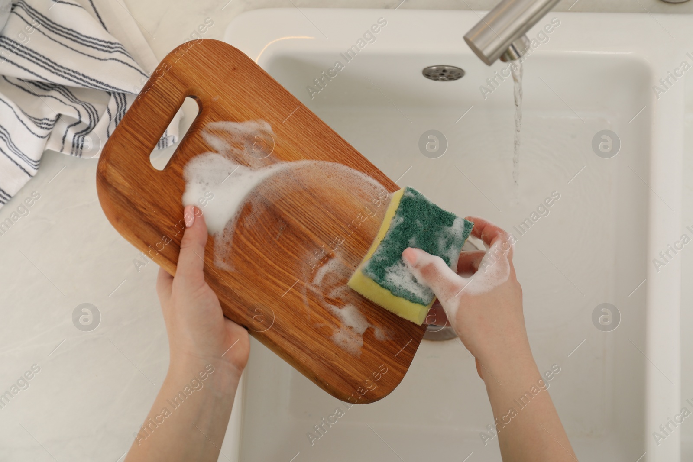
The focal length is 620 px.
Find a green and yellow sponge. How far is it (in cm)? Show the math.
Location: (400, 236)
Edges: (381, 305), (435, 204)
Apparent size = √((435 − 381)² + (305 − 204)²) = 115 px
Physical size ≈ 9.0 cm
Distance from the camera = focal length × physical size / apparent size = 620 × 9.0 / 115 = 48.5 cm
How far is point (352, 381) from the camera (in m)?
0.493
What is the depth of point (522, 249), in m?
0.651
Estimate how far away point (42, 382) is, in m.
0.598
